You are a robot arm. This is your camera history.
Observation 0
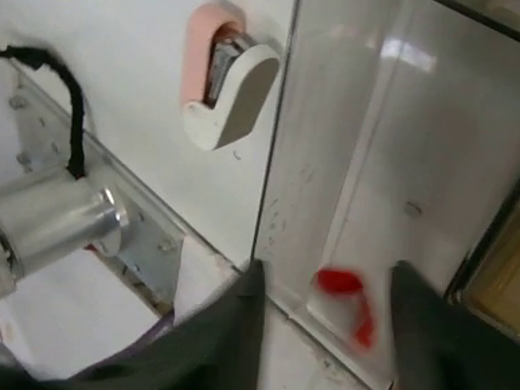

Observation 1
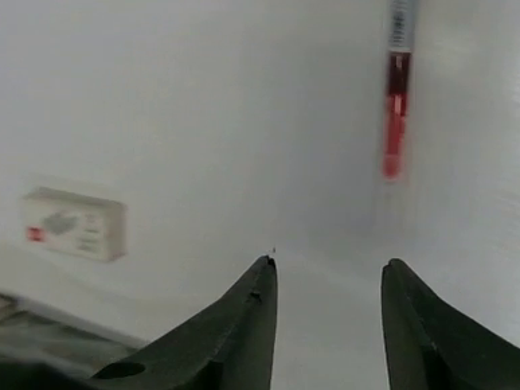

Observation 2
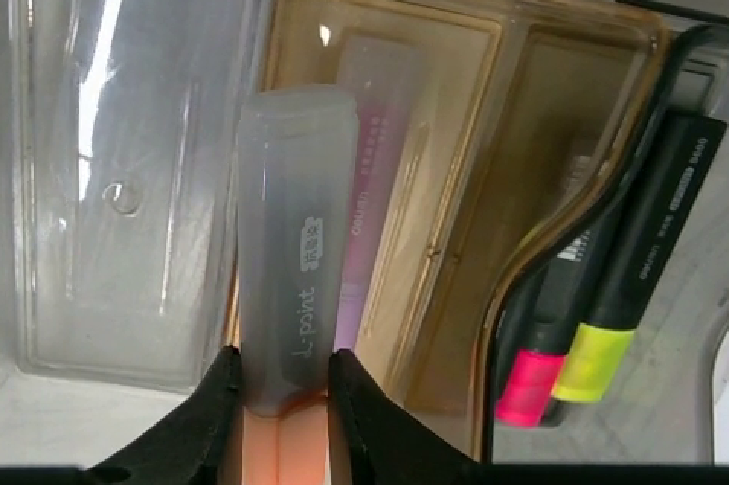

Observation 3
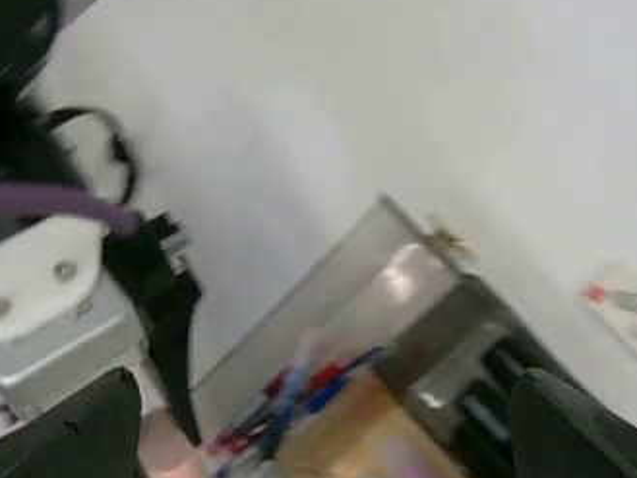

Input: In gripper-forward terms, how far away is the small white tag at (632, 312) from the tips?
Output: About 187 millimeters, forward only.
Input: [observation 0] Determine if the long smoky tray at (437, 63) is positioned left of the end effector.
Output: No.
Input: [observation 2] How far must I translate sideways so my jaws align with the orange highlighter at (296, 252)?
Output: 2 millimeters right.
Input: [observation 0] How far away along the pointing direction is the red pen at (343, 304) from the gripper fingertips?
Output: It's 63 millimeters.
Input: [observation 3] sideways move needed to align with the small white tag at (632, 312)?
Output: For the small white tag at (632, 312): 173 millimeters right.
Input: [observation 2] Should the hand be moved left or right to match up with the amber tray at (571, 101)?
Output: right
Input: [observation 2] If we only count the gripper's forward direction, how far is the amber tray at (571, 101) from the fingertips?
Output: Close to 78 millimeters.
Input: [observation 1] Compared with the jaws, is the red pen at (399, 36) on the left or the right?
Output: The red pen at (399, 36)? right.
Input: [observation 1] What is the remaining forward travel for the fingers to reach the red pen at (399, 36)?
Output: 116 millimeters in the pointing direction.
